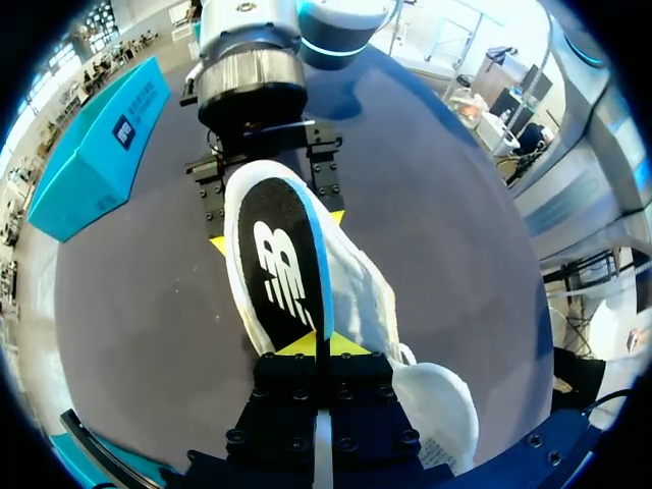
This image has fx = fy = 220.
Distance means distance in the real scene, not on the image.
A straight line from point <498, 277> to point <494, 335> would be 80 millimetres long.
Point <494, 335> sits 200 millimetres from the camera.
The scene depth at point <413, 284> is 218 millimetres.
The depth of point <217, 316> is 198 millimetres.
Measured from the camera, point <358, 373> is 71 millimetres away.
Taking depth into account, point <217, 316> and point <413, 284> are 211 millimetres apart.
Looking through the camera, point <296, 89> is about 91 millimetres away.
The depth of point <498, 277> is 225 millimetres.
